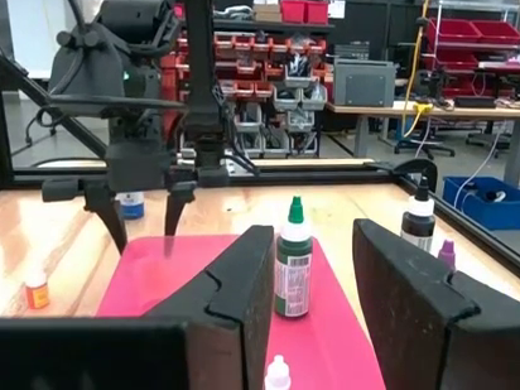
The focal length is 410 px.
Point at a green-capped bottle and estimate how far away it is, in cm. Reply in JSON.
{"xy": [294, 263], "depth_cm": 37.4}
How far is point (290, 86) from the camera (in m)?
2.313
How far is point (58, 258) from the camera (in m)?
0.481
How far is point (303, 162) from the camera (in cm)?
87.6
